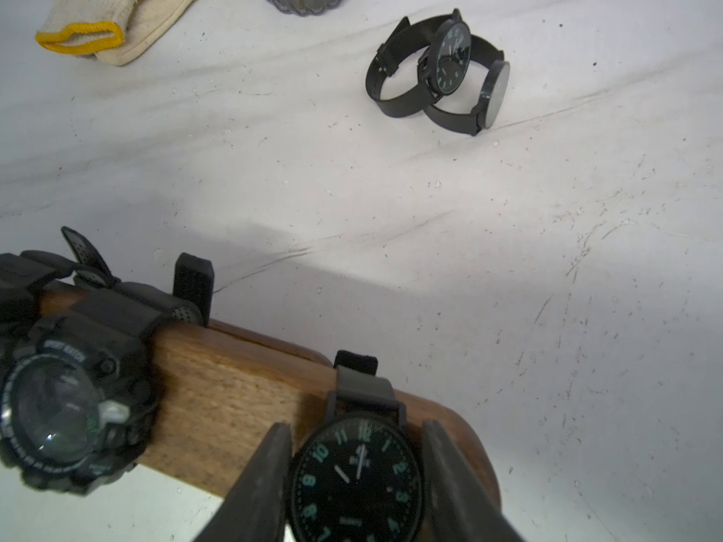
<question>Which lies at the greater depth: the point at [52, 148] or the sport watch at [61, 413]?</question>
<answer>the point at [52, 148]</answer>
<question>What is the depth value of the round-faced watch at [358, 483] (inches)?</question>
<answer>3.4in</answer>
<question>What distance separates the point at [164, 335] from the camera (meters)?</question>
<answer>0.115m</answer>
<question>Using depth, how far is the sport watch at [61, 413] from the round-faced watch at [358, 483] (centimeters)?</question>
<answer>10.1cm</answer>
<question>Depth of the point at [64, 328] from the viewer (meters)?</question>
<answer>0.100m</answer>
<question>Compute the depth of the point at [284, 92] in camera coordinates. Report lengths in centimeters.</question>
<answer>25.0cm</answer>
